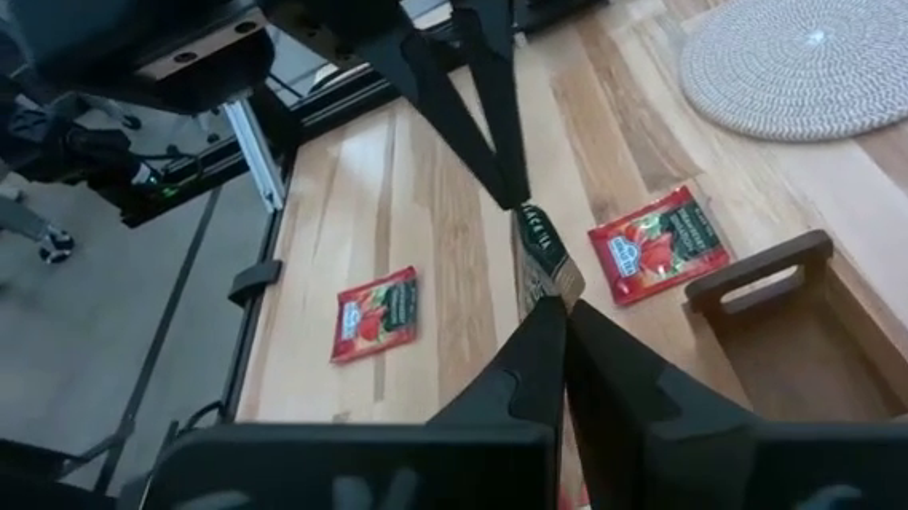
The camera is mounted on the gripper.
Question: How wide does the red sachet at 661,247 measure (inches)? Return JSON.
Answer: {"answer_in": 2.9}

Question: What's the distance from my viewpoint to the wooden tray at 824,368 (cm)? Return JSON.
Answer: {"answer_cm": 25.5}

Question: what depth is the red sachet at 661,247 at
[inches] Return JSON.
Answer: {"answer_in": 13.3}

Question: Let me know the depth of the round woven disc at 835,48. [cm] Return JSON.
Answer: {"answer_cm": 37.3}

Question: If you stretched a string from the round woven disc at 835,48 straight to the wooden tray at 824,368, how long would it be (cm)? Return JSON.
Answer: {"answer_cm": 24.6}

